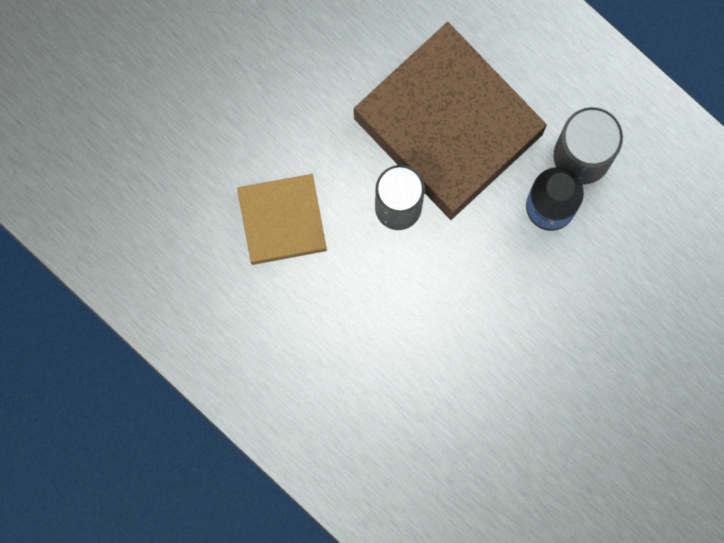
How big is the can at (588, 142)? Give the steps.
Real span ≈ 7.7 cm
Endpoints: (571, 170), (608, 112)
Span in the image = √((608 − 571)² + (170 − 112)²) = 69 px
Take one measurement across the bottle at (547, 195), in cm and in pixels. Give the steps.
Real span ≈ 5.6 cm
Endpoints: (531, 187), (577, 210)
Span in the image = √((577 − 531)² + (210 − 187)²) = 51 px
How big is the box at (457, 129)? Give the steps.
Real span ≈ 16.3 cm
Endpoints: (398, 67), (500, 174)
Span in the image = √((500 − 398)² + (174 − 67)²) = 148 px
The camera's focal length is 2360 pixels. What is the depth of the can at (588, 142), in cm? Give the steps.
Distance from the camera = focal length × real span ÷ span in the image = 2360 × 7.7 ÷ 69 = 263.4 cm
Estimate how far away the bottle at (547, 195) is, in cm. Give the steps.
Distance from the camera = focal length × real span ÷ span in the image = 2360 × 5.6 ÷ 51 = 259.1 cm
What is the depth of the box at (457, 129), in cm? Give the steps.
Distance from the camera = focal length × real span ÷ span in the image = 2360 × 16.3 ÷ 148 = 259.9 cm
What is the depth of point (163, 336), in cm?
263.1
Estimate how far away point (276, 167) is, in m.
2.65
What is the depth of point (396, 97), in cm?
259.6
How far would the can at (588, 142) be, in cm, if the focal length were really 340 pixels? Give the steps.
Distance from the camera = focal length × real span ÷ span in the image = 340 × 7.7 ÷ 69 = 37.9 cm
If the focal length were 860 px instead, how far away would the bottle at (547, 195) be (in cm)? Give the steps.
Distance from the camera = focal length × real span ÷ span in the image = 860 × 5.6 ÷ 51 = 94.4 cm
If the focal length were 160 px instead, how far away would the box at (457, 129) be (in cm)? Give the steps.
Distance from the camera = focal length × real span ÷ span in the image = 160 × 16.3 ÷ 148 = 17.6 cm
